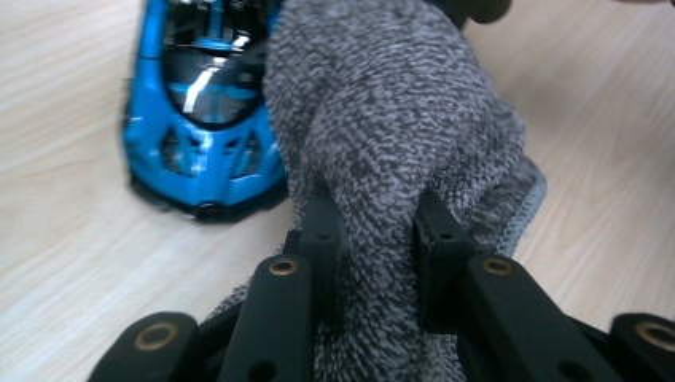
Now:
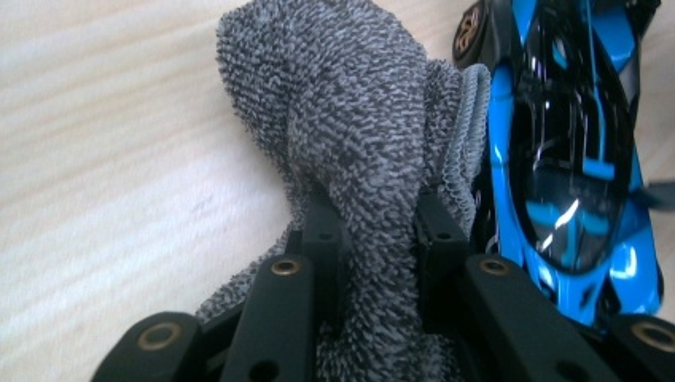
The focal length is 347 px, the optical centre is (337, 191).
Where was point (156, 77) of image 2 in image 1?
out of view
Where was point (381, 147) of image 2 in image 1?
moved
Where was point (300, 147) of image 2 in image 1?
moved
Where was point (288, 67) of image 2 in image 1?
moved
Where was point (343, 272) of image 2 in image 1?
on the gripper
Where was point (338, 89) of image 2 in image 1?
moved
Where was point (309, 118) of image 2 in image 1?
moved
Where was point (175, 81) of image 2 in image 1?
out of view
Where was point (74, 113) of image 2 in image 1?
out of view
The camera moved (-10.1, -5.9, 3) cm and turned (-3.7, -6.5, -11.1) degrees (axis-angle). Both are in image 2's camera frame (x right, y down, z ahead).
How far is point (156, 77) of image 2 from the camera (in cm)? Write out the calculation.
Same point in image 1: out of view, so can't triangulate
Estimated depth ≈ 12.1 cm
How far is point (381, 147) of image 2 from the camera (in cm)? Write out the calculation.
Same point in image 1: it moved, so can't triangulate
Estimated depth ≈ 7.6 cm
